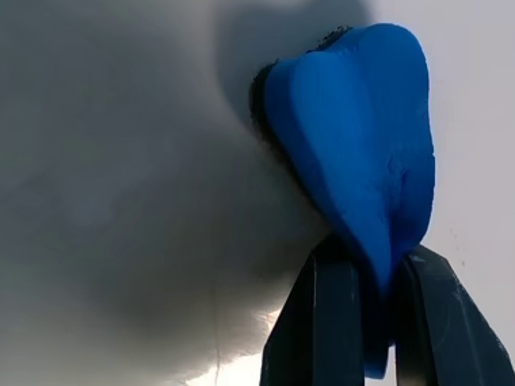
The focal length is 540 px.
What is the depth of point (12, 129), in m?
0.094
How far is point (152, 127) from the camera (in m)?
0.105
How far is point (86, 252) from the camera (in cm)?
10.6
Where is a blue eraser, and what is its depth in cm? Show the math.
Pixel: (359, 118)
Opposite edges: (306, 193), (429, 118)
Span in pixels = √((429 - 306)² + (193 - 118)²) = 144 px
Actual span ≈ 2.9 cm
Distance = focal length × actual span / span in pixels = 540 × 2.9 / 144 = 10.9 cm
